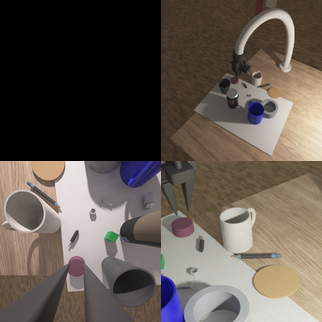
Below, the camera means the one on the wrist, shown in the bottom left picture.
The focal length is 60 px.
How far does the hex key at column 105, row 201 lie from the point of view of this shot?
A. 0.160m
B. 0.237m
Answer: A
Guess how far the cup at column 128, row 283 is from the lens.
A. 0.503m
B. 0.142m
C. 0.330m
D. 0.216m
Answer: B
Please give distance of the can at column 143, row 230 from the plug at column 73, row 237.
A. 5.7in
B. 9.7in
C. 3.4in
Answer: A
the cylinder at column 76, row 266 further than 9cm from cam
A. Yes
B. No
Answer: A
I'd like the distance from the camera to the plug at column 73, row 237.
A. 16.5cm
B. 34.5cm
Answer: A
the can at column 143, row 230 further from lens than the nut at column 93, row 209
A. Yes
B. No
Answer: B
